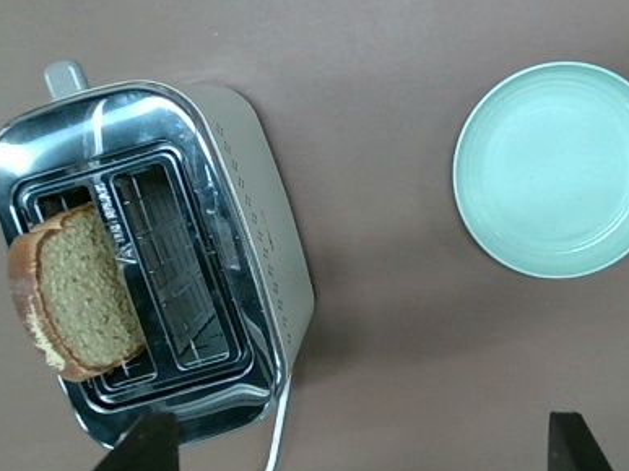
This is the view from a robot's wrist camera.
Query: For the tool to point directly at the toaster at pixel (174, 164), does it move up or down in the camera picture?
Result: up
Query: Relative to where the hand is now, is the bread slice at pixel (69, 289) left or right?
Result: left
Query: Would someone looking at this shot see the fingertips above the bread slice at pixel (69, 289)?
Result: no
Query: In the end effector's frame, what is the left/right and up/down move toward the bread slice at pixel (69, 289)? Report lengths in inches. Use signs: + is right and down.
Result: [-7.8, 0.8]
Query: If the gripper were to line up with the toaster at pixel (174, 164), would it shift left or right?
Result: left
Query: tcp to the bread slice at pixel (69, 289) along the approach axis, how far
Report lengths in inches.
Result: 8.8
